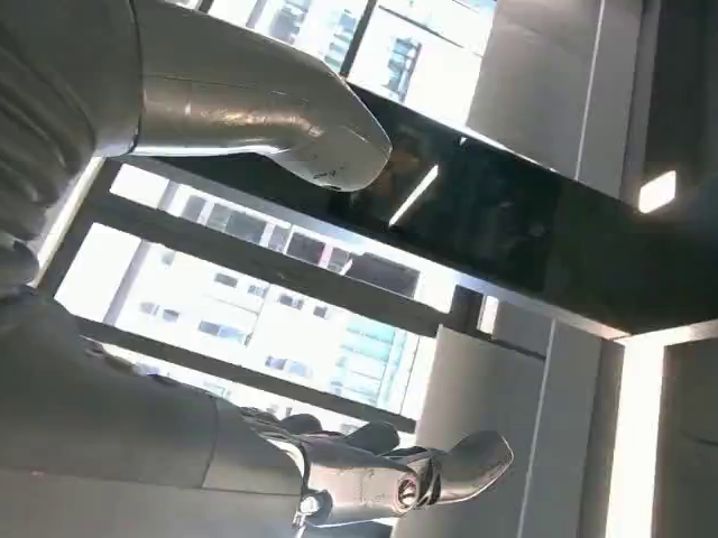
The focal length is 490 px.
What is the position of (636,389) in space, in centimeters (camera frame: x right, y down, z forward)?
(106.1, 46.1, 178.9)

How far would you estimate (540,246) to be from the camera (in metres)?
0.486

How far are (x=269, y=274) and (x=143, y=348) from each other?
31.59 inches

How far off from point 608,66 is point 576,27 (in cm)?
44.8

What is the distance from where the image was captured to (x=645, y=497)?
1583 millimetres

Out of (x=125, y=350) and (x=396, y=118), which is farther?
(x=125, y=350)

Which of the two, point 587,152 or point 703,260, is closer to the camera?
point 703,260

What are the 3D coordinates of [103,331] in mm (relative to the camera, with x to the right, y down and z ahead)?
(-1396, 342, 2713)

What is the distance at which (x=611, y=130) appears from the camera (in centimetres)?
362.6

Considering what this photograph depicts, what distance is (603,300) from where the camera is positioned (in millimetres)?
490

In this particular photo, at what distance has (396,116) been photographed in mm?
480

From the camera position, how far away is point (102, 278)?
2818 millimetres

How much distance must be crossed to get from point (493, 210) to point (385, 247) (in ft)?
0.390

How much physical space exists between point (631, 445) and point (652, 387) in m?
0.228

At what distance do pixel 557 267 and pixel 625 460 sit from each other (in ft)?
5.284

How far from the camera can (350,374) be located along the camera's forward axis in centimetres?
298.6

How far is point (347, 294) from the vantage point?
3.002 meters

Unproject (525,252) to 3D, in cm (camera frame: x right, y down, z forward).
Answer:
(16.8, -1.6, 48.1)

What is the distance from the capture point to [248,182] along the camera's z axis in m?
0.441

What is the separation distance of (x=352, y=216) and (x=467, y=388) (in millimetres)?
2446

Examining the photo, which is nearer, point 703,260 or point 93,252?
point 703,260
